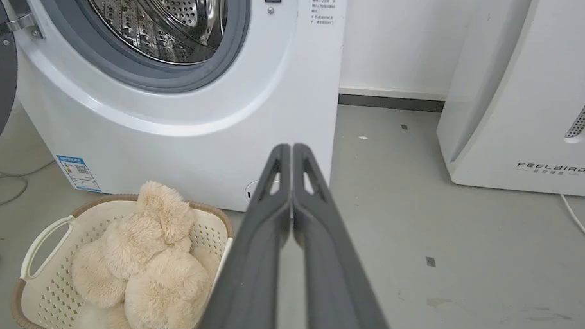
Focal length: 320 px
Say whether the surface at (151, 5) sits closer to the lens than the surface at (356, 27) does. Write 1 for yes and 0 for no. 1
Tell me the distance from the viewpoint to the surface at (556, 71). Give it in centimeters. Digits only. 53.2
The surface at (372, 126) or the surface at (21, 11), farther from camera? surface at (372, 126)
